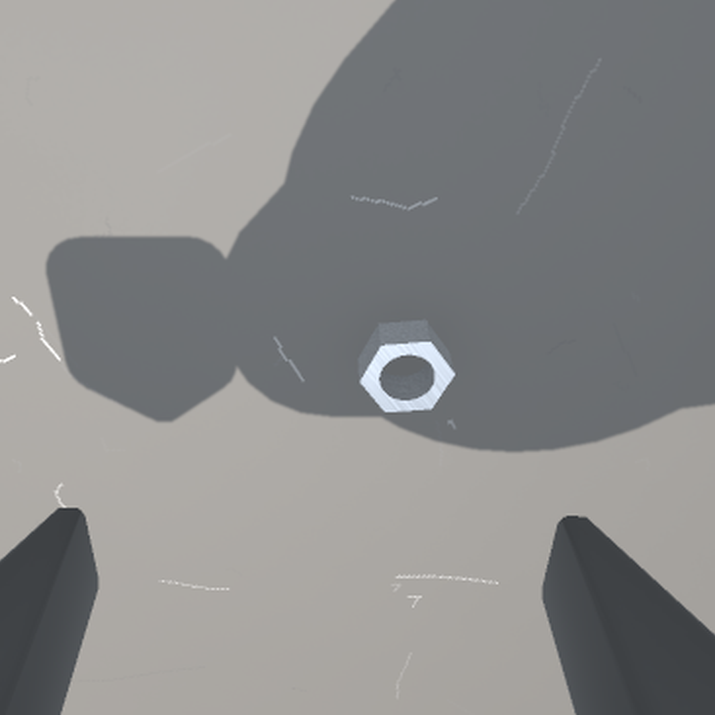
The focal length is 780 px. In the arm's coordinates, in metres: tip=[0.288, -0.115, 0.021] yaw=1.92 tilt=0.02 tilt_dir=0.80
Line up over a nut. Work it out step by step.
Nut: pixel (409, 385)
Spot straight below the gripper: (316, 413)
Gap right in the image ≈ 0.016 m
Gap up in the image ≈ 0.008 m
Image right, in the arm's axes = (cos(yaw), sin(yaw)) = (cos(1.92), sin(1.92)) = (-0.342, 0.940)
Image up, in the arm's axes = (-sin(yaw), cos(yaw)) = (-0.940, -0.342)
Move = gap right × image right + gap up × image up = 0.016 × (-0.342, 0.940) + 0.008 × (-0.940, -0.342) = (-0.013, 0.012) m
Goal = tip + move = (0.288, -0.115) + (-0.013, 0.012) = (0.275, -0.103) m
Distance to move = √((-0.013)² + 0.012²) = 0.018 m
Lined up before the move (within 0.02 m)? 0.018 < 0.02, so yes
